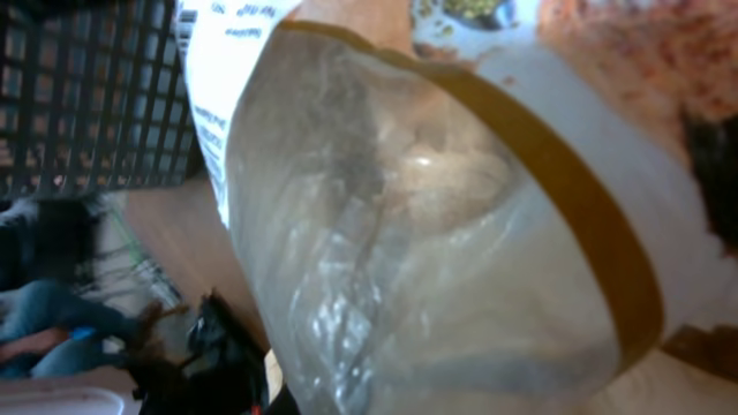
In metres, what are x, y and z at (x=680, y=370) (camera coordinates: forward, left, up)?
(0.225, -0.192, -0.100)

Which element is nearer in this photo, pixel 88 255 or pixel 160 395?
pixel 160 395

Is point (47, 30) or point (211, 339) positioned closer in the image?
point (47, 30)

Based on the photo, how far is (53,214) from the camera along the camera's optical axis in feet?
11.151

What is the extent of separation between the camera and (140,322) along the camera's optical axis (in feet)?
6.377

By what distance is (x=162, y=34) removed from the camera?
1.427 ft

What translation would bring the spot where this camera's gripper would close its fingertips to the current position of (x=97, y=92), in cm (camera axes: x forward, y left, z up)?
(31.6, 29.8, 16.0)

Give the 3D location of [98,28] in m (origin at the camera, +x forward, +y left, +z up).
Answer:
(0.386, 0.279, 0.185)

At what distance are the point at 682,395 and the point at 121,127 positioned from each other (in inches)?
22.55

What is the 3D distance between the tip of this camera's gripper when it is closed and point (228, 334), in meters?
0.455

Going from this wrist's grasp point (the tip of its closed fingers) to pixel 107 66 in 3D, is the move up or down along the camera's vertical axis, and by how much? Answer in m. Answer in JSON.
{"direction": "up", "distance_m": 0.189}

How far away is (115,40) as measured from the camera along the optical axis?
40.3 centimetres

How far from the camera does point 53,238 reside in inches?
127.90

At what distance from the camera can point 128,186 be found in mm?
482

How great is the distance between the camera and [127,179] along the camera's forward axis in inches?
18.74

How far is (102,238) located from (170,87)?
11.995ft

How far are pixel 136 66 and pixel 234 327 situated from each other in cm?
34.9

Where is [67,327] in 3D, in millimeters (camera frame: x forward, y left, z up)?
(1725, 1389, -569)

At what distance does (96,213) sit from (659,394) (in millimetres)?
4434

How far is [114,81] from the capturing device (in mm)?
419

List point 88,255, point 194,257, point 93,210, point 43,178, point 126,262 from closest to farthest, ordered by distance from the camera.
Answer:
1. point 43,178
2. point 194,257
3. point 126,262
4. point 88,255
5. point 93,210

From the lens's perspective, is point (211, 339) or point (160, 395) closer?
point (160, 395)

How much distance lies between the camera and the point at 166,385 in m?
0.368

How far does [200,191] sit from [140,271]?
2426mm

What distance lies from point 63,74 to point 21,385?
11.57 inches

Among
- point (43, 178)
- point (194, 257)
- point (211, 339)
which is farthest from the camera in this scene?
point (194, 257)
